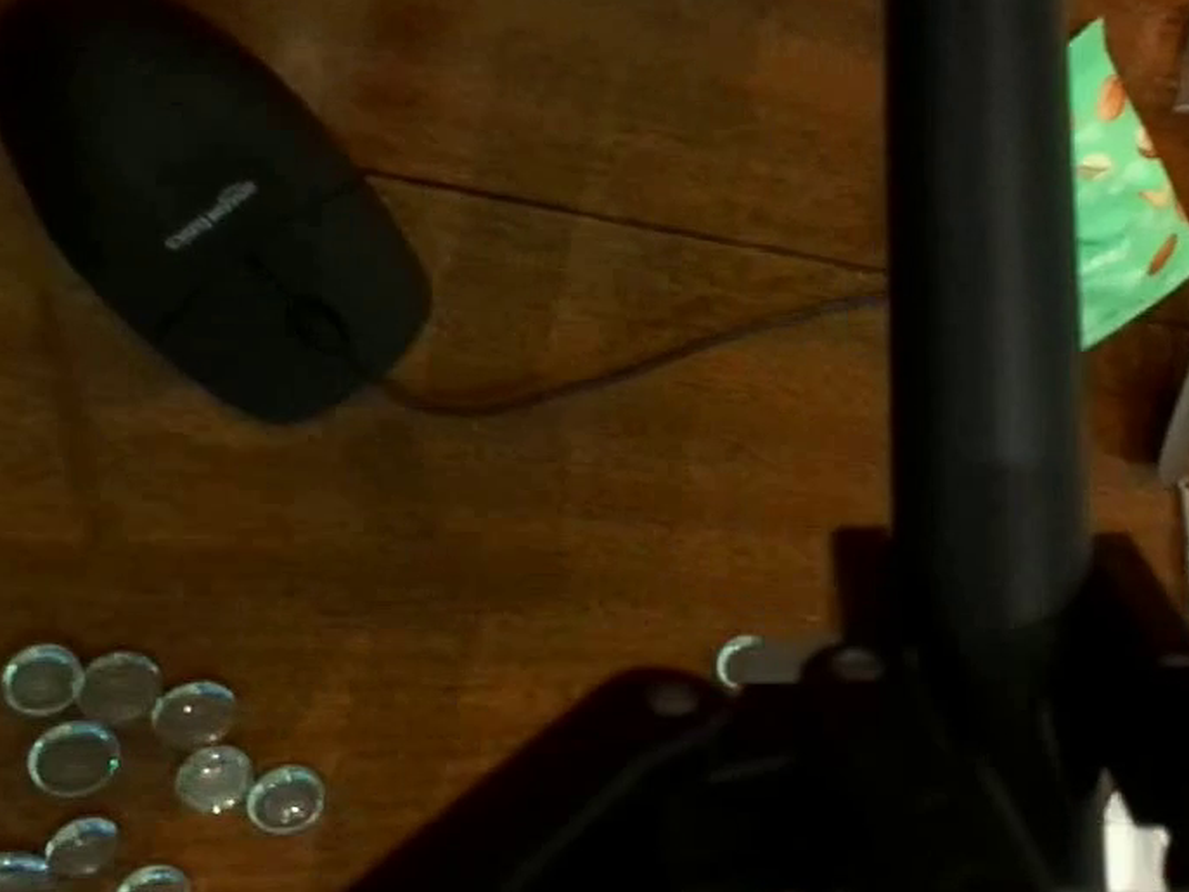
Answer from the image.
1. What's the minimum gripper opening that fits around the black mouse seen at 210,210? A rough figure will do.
59 mm.
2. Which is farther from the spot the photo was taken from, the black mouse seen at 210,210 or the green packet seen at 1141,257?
The green packet.
